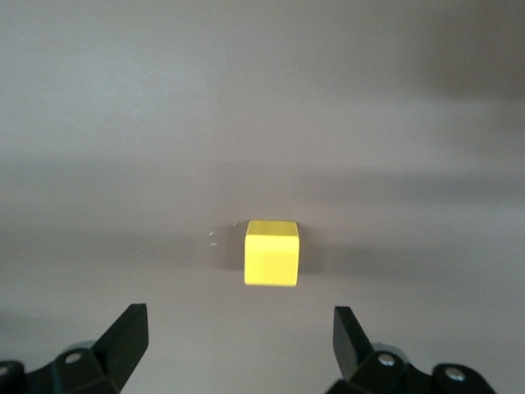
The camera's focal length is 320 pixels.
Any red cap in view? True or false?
false
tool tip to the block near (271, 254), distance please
approximately 0.124 m
